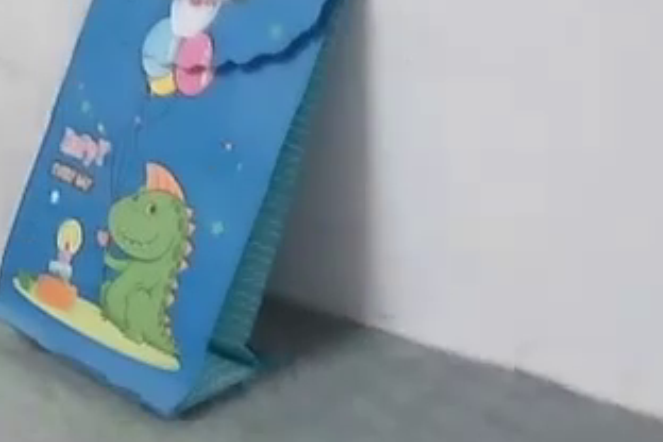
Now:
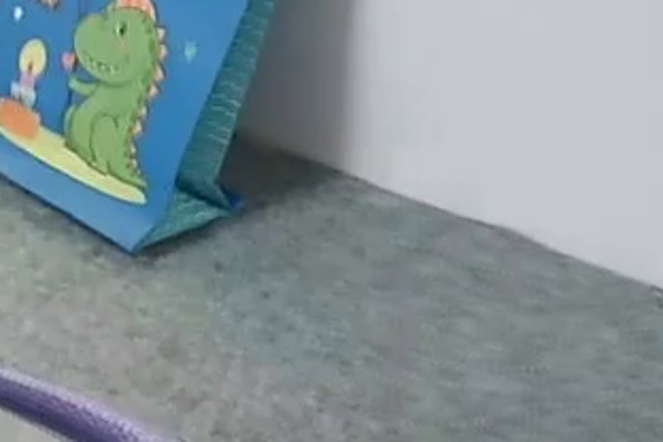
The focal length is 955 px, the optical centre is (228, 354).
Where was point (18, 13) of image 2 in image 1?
[54, 197]
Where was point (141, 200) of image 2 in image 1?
[176, 367]
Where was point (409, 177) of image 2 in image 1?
[426, 328]
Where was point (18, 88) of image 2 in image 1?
[55, 264]
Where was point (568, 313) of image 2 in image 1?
out of view
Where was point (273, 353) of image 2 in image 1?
out of view
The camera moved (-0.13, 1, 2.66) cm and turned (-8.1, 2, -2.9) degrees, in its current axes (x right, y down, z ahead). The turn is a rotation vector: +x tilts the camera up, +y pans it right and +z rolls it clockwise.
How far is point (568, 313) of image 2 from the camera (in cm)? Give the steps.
Match in image 1: out of view, so can't triangulate
Estimated depth ≈ 45.8 cm
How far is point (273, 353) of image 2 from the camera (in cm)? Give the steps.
Match in image 1: out of view, so can't triangulate
Estimated depth ≈ 44.3 cm
